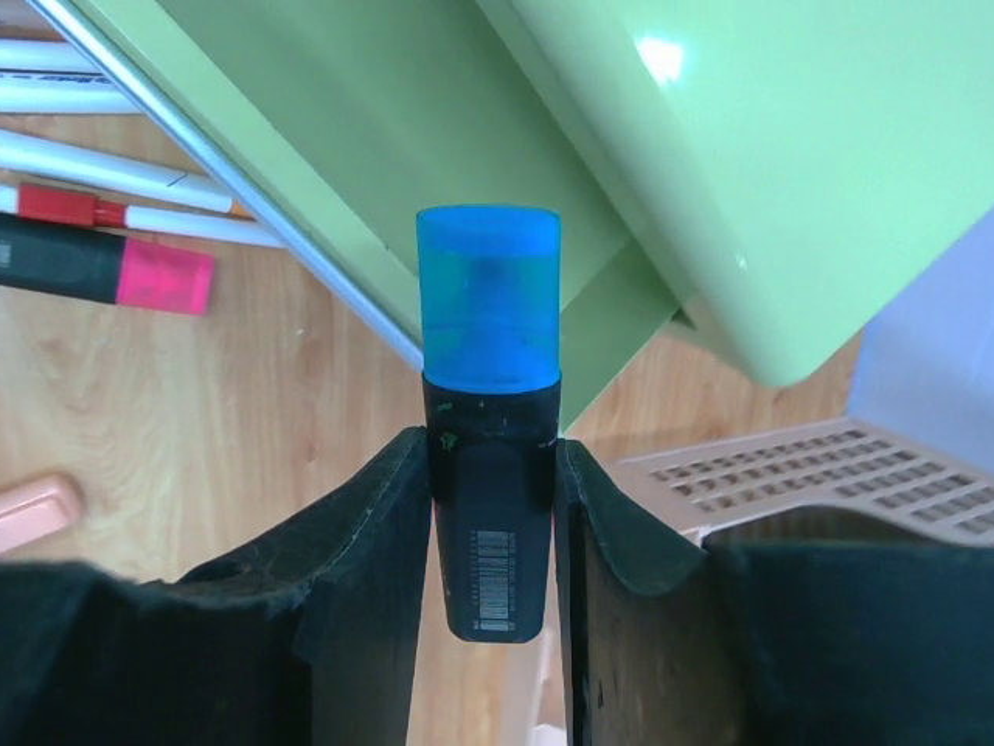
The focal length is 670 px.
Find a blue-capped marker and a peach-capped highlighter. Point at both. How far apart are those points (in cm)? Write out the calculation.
Blue-capped marker: pixel (490, 244), depth ≈ 11.4 cm
Peach-capped highlighter: pixel (28, 512), depth ≈ 26.5 cm
Offset across the image ≈ 20.8 cm
Depth offset = 26.5 - 11.4 = 15.1 cm
Distance = sqrt(offset across the image^2 + depth offset^2) = sqrt(20.8^2 + 15.1^2) = 25.7 cm
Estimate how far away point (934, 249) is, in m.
0.215
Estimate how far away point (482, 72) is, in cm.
26.9
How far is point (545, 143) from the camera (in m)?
0.281
